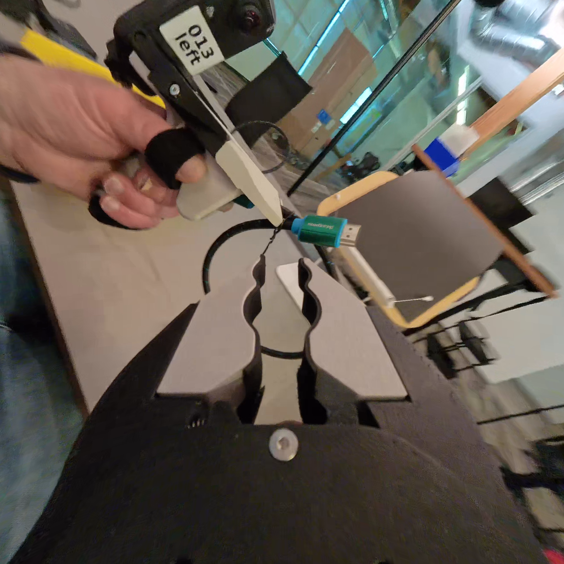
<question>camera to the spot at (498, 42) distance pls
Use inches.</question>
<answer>102.3</answer>
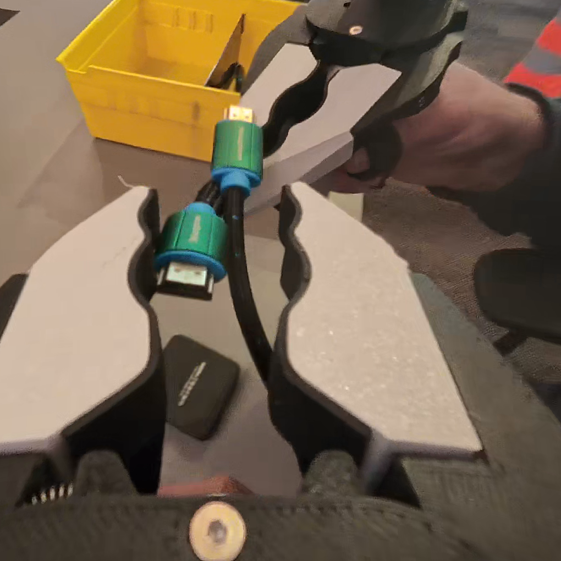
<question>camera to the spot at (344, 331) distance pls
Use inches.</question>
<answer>3.2</answer>
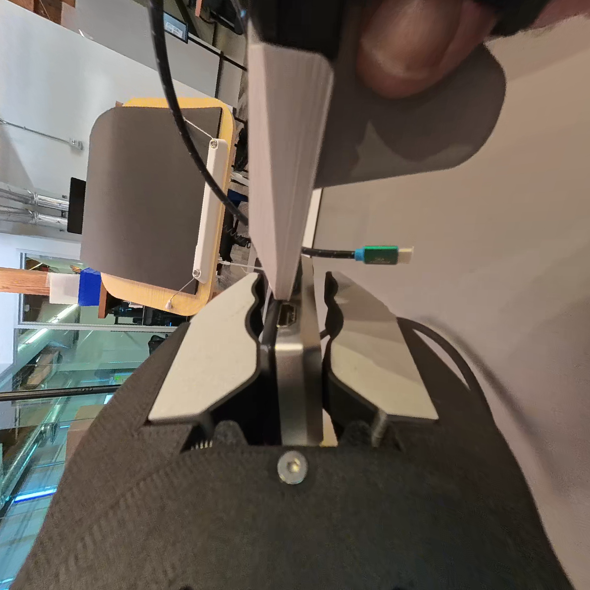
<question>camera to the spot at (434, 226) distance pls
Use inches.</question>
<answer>9.5</answer>
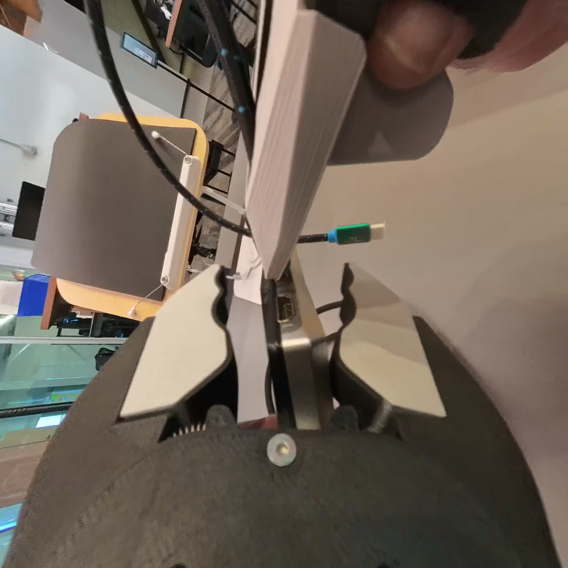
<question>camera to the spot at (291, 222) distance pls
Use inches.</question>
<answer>2.8</answer>
